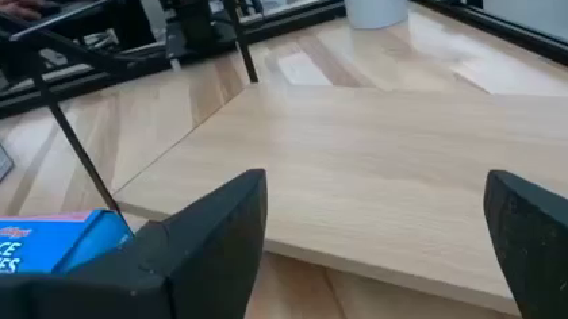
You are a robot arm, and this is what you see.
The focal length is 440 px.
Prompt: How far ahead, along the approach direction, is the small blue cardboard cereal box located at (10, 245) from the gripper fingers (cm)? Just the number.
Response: 5.6

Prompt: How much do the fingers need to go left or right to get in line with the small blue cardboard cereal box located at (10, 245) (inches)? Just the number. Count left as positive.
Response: +5.8

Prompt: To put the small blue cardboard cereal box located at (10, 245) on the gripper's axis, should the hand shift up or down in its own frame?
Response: down

